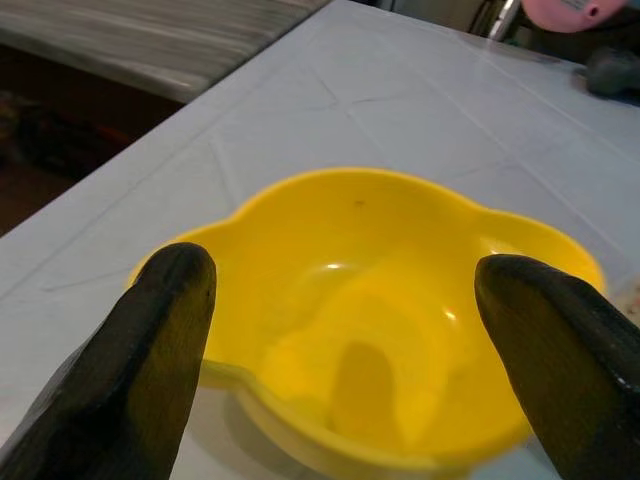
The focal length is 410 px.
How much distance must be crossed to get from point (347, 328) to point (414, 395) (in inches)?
1.46

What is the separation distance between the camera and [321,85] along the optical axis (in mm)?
334

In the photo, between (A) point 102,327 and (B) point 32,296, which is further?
(B) point 32,296

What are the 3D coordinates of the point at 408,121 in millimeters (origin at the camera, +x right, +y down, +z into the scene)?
(66, -92, 316)

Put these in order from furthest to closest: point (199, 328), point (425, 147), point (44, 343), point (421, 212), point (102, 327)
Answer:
point (425, 147), point (421, 212), point (44, 343), point (199, 328), point (102, 327)

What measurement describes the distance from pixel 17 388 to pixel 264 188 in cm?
13.9

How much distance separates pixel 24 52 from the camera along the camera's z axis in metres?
0.345

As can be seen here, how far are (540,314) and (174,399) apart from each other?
0.069 m

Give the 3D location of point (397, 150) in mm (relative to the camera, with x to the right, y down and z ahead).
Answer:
(51, -62, 282)

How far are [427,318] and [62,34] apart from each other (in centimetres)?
35.9

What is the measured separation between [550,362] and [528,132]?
0.316 m

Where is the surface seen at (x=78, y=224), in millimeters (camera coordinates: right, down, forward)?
(-114, -7, 187)

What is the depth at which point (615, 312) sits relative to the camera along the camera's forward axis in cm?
7.0

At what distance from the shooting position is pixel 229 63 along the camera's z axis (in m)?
0.340

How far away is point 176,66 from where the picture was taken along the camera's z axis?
1.055 ft

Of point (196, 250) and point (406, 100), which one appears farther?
point (406, 100)

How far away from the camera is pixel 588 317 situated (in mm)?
68

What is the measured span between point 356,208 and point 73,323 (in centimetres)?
12.3

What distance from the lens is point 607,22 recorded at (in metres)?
0.421

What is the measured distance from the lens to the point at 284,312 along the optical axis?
17.2 centimetres

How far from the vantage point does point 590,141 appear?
1.138ft

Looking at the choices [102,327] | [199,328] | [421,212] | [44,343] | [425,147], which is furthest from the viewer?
[425,147]
